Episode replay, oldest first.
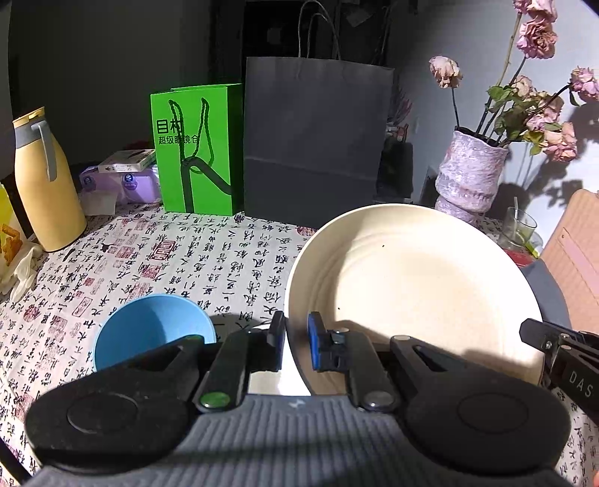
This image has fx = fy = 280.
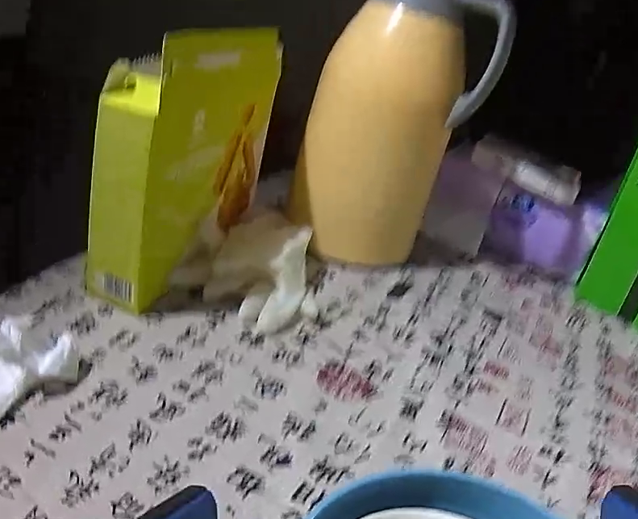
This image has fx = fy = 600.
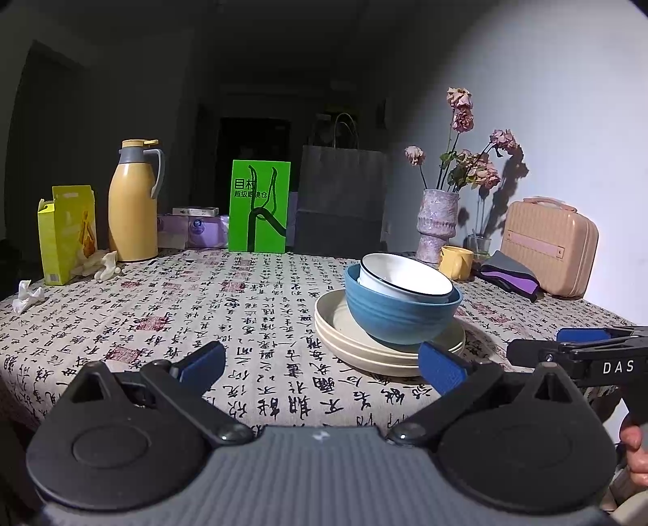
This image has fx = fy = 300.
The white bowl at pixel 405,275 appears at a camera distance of 0.407 m.
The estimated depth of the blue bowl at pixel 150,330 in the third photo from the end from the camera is 0.326 m.
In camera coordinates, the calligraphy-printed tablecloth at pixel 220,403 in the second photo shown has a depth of 0.383 m.
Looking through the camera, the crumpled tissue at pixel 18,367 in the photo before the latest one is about 0.344 m away.
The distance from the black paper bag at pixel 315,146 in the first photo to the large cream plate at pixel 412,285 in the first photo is 0.352 m.
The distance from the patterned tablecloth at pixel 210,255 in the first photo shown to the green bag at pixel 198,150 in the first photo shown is 0.216 m.
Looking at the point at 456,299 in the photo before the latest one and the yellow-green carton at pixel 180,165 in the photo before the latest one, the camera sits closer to the yellow-green carton at pixel 180,165 in the photo before the latest one.
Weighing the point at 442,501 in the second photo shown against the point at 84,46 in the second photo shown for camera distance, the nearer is the point at 442,501 in the second photo shown.
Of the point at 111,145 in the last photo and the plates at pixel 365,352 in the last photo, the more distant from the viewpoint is the point at 111,145 in the last photo.
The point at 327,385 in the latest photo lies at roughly 0.299 m from the camera.
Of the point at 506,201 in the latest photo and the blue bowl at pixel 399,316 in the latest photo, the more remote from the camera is the point at 506,201 in the latest photo.
